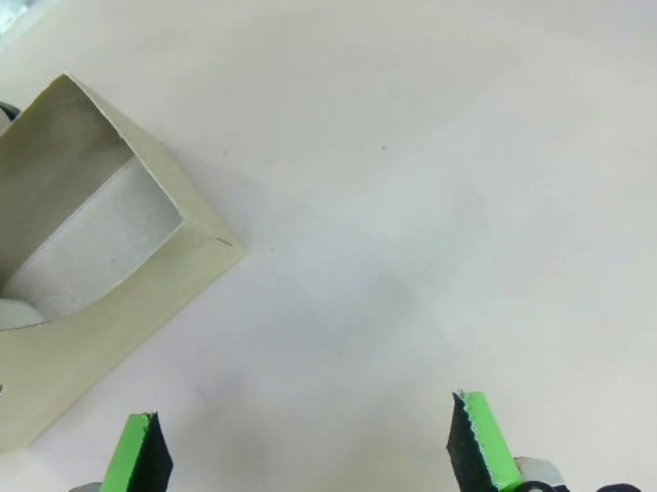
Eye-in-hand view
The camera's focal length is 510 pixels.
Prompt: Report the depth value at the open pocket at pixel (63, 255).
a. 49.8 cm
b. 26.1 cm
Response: b

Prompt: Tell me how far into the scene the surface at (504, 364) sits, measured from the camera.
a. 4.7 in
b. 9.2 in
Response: b

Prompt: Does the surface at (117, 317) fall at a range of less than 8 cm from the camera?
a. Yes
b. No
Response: b

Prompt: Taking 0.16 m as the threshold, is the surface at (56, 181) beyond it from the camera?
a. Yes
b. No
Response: a

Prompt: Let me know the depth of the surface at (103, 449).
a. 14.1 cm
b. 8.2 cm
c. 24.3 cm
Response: c

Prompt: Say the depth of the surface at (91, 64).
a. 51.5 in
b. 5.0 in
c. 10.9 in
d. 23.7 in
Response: c

